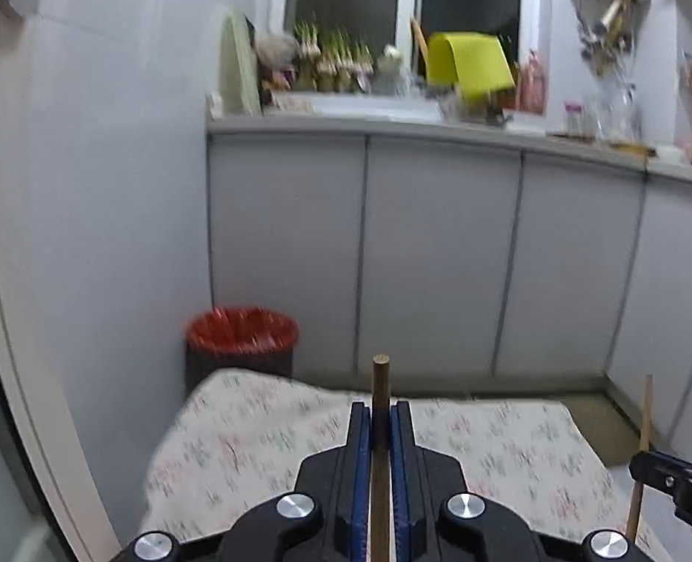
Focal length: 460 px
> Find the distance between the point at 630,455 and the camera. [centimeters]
101.1 centimetres
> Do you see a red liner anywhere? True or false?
True
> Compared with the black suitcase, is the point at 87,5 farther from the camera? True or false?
Not in the image
